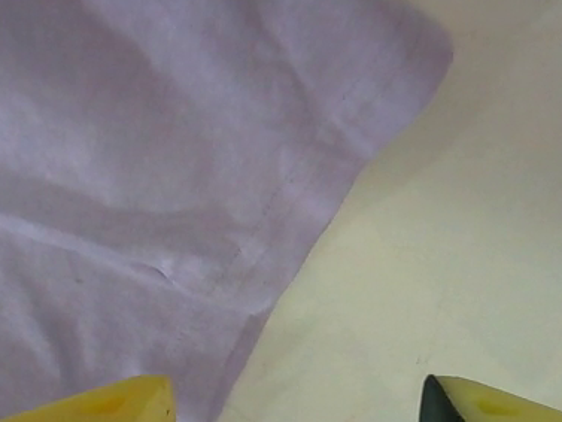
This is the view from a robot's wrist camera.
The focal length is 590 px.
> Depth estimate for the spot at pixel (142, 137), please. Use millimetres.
169
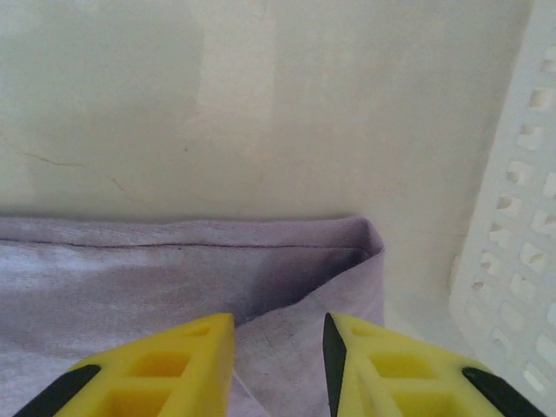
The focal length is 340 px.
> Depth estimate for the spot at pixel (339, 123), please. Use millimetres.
99
